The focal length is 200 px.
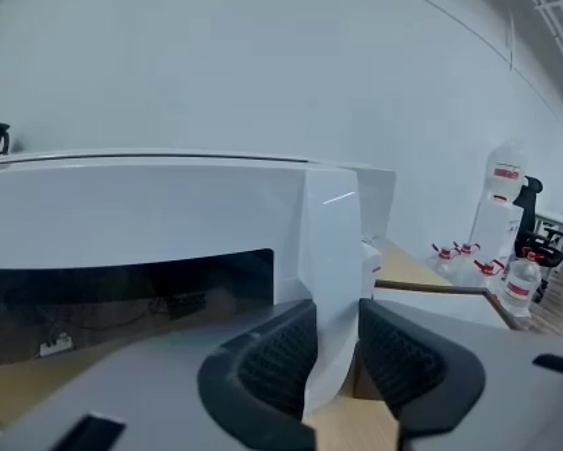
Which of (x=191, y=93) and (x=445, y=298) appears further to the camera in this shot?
(x=191, y=93)

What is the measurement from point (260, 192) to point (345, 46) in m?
1.163

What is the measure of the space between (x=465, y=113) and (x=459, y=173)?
45.3 centimetres

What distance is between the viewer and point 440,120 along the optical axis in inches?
35.93

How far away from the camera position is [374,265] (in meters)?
0.157

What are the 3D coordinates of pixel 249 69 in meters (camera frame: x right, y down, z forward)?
(-0.186, -0.711, 0.808)

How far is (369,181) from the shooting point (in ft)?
0.446

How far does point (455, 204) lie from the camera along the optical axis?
43.74 inches

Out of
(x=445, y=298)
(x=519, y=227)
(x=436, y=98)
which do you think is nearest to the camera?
(x=445, y=298)

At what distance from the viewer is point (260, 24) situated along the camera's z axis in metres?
0.729

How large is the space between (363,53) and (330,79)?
265 mm

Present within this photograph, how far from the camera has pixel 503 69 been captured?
0.740m

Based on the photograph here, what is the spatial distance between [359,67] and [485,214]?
1.470 meters

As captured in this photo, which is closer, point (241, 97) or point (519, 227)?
point (241, 97)

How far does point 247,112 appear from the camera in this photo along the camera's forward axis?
2.882ft

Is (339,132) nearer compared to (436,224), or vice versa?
(339,132)

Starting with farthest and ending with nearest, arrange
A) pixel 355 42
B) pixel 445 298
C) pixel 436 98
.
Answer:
pixel 436 98 > pixel 355 42 > pixel 445 298

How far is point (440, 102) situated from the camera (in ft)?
2.870

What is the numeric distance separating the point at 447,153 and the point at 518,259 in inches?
45.76

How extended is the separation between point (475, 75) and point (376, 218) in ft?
5.861

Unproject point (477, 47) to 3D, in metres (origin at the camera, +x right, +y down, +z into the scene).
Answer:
(1.398, -1.363, 0.707)

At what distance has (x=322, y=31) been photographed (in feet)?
2.455

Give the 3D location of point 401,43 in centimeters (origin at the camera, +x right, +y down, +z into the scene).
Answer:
(62.8, -106.0, 75.7)
